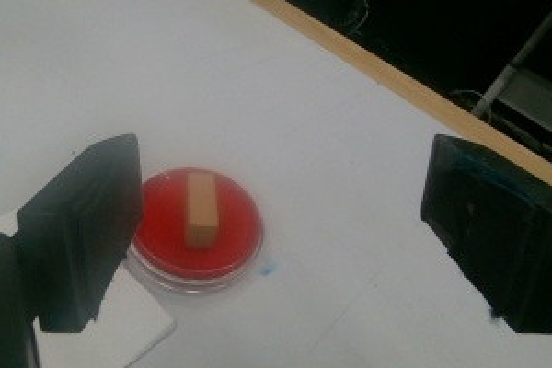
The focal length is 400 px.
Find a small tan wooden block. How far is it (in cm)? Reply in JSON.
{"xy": [201, 225], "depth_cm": 20.0}
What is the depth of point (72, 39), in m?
0.356
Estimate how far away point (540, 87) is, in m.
1.430
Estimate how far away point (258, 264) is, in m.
0.233
